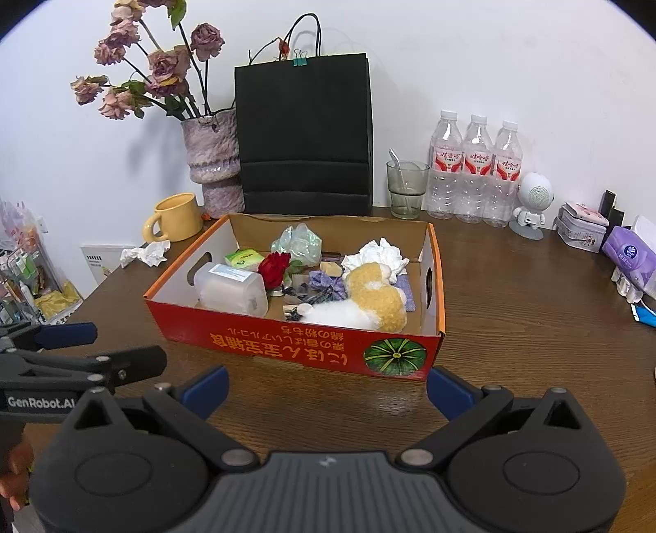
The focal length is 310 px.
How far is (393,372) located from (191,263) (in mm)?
300

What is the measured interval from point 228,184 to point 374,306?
463 mm

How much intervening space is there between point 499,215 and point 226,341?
56.1 centimetres

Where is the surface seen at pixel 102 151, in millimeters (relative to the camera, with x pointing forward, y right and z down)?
(700, -727, -461)

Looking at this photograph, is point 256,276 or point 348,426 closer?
point 348,426

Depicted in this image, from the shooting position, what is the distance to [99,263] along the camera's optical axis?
1.028 metres

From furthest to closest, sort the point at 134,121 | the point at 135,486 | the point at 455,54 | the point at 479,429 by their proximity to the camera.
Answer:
the point at 134,121 → the point at 455,54 → the point at 479,429 → the point at 135,486

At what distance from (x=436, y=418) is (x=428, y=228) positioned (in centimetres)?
26.2

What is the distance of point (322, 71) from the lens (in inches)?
16.10

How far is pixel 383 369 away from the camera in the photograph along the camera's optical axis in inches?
11.33

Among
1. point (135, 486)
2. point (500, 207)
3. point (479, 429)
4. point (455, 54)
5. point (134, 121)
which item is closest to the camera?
point (135, 486)

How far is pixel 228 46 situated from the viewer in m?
0.473

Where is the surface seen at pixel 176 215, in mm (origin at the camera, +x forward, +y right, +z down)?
(540, -302, -158)

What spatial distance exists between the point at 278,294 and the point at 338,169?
26.2cm

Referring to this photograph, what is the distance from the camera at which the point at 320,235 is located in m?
0.463

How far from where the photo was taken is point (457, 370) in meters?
0.298

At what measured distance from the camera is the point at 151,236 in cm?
52.3

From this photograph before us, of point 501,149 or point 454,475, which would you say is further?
point 501,149

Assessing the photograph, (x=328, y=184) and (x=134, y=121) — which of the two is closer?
(x=328, y=184)

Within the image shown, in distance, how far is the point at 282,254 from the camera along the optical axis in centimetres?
39.6

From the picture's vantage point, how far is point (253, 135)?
0.499 meters

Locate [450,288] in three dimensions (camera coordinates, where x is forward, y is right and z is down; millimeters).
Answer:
(408, 172, -10)

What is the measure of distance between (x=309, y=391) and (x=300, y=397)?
0.011 meters
